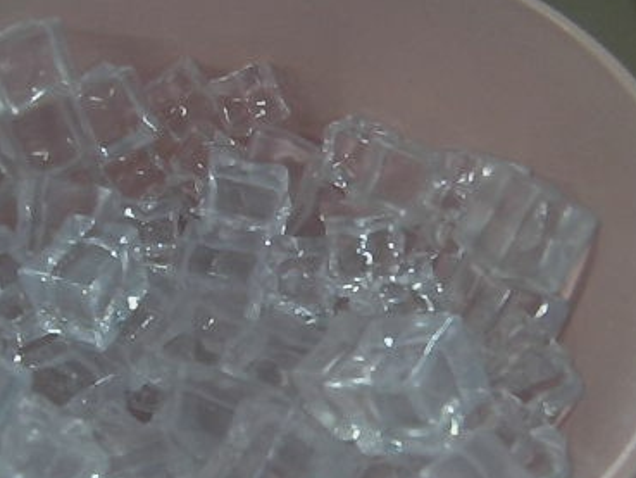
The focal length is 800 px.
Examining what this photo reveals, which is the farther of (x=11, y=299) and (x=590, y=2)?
(x=590, y=2)

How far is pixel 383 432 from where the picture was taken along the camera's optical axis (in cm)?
16.0

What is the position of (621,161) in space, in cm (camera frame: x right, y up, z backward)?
(6.7, 1.7, -18.2)

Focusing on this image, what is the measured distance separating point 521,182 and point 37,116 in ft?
0.428

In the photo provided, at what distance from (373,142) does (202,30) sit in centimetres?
6.3

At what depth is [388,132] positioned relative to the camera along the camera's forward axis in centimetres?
23.2

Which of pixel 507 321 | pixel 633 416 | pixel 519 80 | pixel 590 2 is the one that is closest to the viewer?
pixel 633 416

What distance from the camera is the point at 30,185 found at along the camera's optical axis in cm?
21.2

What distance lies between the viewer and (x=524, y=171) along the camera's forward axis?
205 millimetres

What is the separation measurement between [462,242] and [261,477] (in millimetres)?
83

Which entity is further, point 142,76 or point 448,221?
point 142,76

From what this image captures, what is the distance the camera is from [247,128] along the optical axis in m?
0.243

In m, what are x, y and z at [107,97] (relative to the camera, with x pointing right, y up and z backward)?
(-0.061, 0.041, -0.230)

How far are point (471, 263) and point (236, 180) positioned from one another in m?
0.070

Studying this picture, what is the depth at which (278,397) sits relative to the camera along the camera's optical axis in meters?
0.177

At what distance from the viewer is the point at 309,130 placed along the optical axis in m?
0.248

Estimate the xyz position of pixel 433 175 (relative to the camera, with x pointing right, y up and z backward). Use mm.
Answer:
(31, 17, -217)

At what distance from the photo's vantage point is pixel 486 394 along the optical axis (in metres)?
0.164

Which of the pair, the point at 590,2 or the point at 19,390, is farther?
the point at 590,2

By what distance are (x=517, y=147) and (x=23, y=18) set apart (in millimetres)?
141

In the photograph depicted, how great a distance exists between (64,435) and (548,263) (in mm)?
114

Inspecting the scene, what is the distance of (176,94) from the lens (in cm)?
24.0

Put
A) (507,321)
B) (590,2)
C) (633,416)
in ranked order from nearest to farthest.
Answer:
(633,416), (507,321), (590,2)
